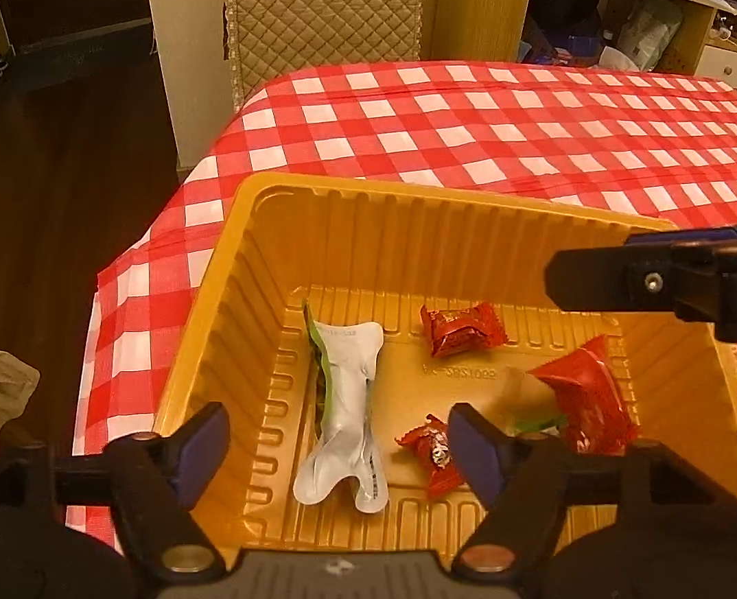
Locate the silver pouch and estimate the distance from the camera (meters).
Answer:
[346,403], 0.240 meters

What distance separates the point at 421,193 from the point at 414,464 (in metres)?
0.145

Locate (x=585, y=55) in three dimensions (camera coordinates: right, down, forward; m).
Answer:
(0.560, -0.614, 1.114)

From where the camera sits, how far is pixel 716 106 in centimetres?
56.1

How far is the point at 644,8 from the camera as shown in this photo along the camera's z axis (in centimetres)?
109.5

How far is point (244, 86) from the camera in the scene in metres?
1.011

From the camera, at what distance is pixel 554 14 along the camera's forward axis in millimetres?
1122

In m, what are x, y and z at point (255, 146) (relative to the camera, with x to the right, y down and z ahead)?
(-0.092, -0.126, 0.400)

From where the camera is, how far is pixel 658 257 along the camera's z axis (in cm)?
12.2

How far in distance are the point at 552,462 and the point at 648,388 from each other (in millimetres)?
217

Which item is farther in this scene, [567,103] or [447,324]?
[567,103]

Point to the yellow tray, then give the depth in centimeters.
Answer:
(243, 293), 24.6 centimeters

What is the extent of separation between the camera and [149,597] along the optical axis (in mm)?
50

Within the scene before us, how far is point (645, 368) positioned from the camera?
10.82 inches

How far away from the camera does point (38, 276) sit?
1223 millimetres

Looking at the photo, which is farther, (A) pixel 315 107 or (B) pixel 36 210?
(B) pixel 36 210

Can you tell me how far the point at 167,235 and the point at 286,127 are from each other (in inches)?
5.95

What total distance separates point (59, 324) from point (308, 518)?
3.890ft

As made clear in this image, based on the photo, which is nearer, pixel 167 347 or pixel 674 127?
pixel 167 347
